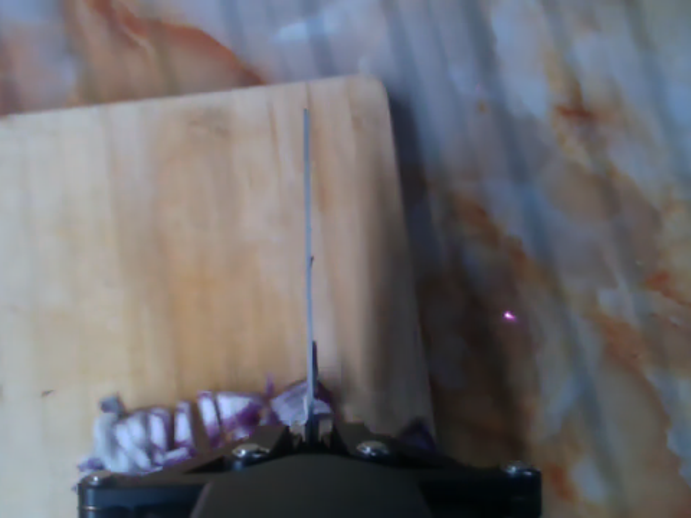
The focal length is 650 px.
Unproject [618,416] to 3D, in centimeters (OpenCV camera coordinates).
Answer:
(13.4, 7.7, 32.7)

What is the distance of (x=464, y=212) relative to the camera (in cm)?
33.0

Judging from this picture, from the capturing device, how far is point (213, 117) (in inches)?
12.26

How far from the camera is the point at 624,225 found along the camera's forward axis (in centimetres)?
33.3

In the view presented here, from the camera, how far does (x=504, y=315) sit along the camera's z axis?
32.8 centimetres

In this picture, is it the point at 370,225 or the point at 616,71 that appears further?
the point at 616,71

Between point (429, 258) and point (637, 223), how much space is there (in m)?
0.105

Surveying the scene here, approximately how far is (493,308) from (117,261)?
0.606 ft

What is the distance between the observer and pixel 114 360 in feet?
0.991

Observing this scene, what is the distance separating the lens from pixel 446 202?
33.0 centimetres

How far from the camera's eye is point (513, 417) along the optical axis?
325mm

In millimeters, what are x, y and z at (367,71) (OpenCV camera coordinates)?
(11, -96, 333)

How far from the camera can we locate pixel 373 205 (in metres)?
0.311

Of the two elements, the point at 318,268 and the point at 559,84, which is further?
the point at 559,84

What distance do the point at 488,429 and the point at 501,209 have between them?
0.109 m

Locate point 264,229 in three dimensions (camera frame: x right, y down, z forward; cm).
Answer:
(-3.9, -1.4, 30.9)

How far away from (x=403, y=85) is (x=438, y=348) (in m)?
0.135

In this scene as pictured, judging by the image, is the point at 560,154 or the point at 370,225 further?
the point at 560,154

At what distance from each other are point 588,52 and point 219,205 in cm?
20.3

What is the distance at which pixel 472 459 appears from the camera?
0.323 meters

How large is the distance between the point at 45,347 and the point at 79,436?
1.75 inches
